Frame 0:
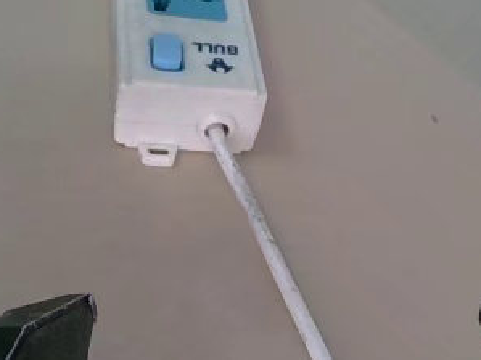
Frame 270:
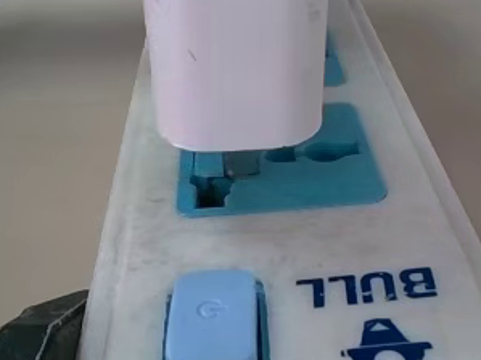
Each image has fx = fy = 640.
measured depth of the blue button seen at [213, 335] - 7.1 cm
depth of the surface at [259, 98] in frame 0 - 24.9 cm
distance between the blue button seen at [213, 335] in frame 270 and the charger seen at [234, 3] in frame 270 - 3.7 cm
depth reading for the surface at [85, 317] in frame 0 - 9.8 cm
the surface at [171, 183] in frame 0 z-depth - 25.9 cm
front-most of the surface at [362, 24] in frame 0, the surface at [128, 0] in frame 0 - the surface at [128, 0] in frame 0
